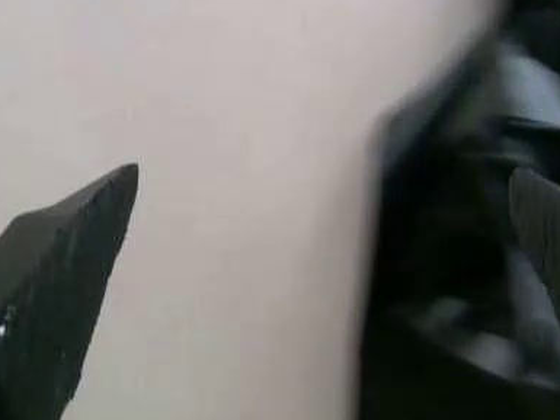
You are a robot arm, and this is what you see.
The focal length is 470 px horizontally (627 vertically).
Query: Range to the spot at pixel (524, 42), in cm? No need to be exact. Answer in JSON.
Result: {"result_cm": 36}
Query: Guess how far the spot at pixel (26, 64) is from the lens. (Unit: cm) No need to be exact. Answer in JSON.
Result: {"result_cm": 40}
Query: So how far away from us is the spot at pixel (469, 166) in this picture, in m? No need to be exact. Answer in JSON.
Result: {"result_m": 0.34}
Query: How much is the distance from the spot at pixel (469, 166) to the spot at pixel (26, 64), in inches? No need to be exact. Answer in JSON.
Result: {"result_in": 14}
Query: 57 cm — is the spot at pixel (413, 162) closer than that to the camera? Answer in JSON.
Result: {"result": true}
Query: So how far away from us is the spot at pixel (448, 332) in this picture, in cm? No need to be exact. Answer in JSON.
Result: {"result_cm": 36}
